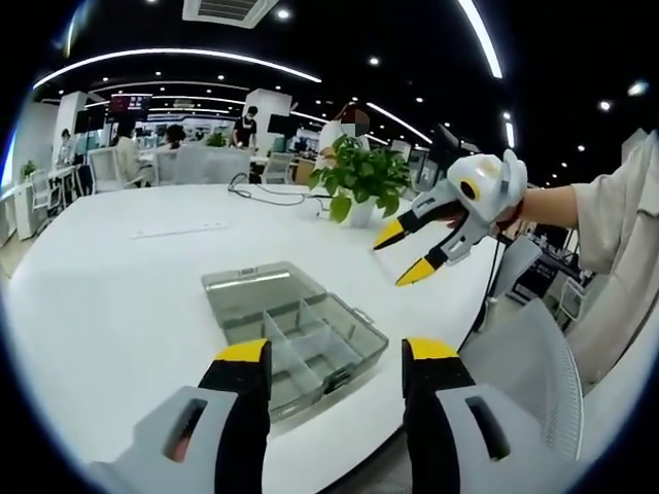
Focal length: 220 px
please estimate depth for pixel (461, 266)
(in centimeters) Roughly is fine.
around 67 centimeters
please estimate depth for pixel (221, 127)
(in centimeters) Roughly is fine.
around 470 centimeters
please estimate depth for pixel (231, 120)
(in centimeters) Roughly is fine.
around 475 centimeters
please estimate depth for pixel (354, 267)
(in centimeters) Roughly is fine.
around 50 centimeters
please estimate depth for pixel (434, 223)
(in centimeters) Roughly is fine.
around 124 centimeters
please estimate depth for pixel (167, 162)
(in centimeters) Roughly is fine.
around 128 centimeters
